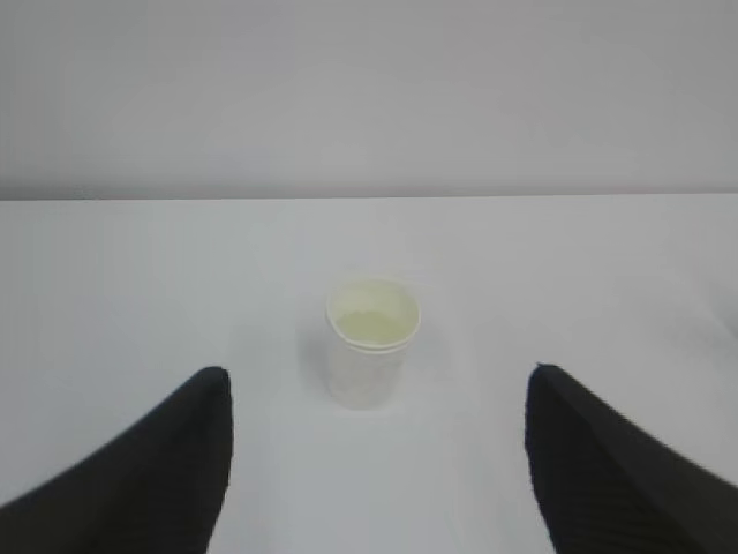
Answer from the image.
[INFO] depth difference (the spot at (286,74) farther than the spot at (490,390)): 102 millimeters
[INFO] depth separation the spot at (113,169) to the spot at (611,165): 109 millimeters
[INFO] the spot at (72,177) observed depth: 629 millimeters
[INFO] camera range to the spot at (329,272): 568 millimeters
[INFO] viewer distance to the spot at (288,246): 593 millimeters
